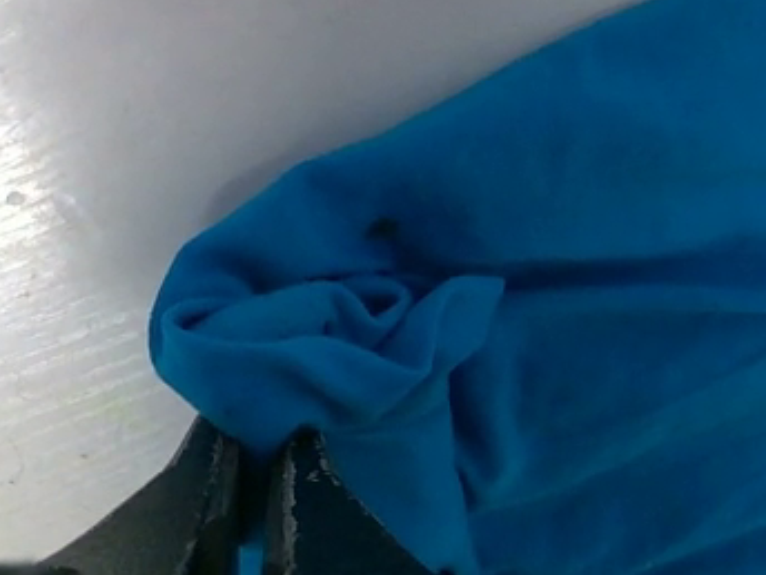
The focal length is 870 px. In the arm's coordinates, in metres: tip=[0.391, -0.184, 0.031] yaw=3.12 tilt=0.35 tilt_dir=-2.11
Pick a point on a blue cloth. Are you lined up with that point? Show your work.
Blue cloth: at (651, 322)
Where the gripper would land: (255, 353)
Offset right in the picture ≈ 0.077 m
Offset up in the picture ≈ 0.004 m
Picture right, in the arm's axes = (cos(yaw), sin(yaw)) = (cos(3.12), sin(3.12)) = (-1.000, 0.022)
Picture up, in the arm's axes = (-sin(yaw), cos(yaw)) = (-0.022, -1.000)
Move = offset right · picture right + offset up · picture up = 0.077 · (-1.000, 0.022) + 0.004 · (-0.022, -1.000) = (-0.077, -0.002) m
New position = tip + move = (0.391, -0.184) + (-0.077, -0.002) = (0.314, -0.186) m
Distance to move = √((-0.077)² + (-0.002)²) = 0.077 m
Lined up (within 0.02 m)? 0.077 ≥ 0.02, so no
